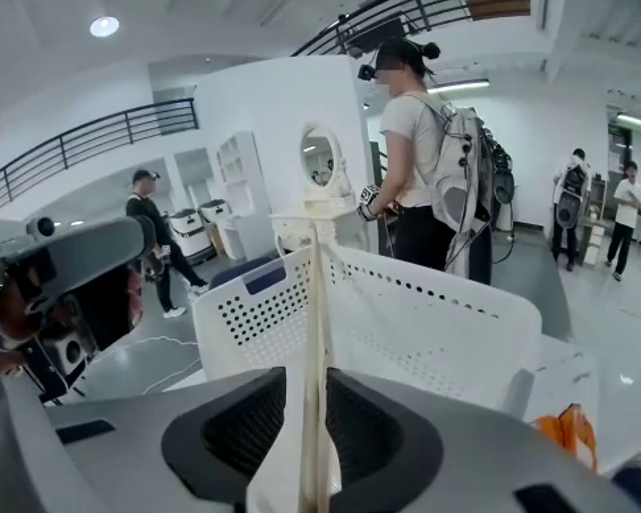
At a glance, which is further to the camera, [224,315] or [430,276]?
[224,315]

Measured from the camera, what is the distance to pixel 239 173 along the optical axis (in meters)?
2.639

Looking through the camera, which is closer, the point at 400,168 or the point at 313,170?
the point at 400,168

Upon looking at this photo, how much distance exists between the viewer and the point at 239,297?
0.311 metres

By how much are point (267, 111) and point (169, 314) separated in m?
2.753

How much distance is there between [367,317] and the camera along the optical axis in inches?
13.68

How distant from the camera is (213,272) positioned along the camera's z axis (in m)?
2.886

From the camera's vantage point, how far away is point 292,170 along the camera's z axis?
224.3 cm

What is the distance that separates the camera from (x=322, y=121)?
1676 mm

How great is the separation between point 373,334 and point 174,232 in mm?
4009

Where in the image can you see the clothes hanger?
[313,363]

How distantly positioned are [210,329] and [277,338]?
0.429ft

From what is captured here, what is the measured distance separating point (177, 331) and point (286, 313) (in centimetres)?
215.3

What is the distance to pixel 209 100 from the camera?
2.777m

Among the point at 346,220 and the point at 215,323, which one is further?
the point at 346,220

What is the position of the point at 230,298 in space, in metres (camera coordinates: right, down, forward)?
(-0.147, 0.068, 0.299)

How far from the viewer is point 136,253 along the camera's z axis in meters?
0.093

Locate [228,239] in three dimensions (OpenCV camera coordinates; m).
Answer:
(-1.474, -0.290, 3.013)
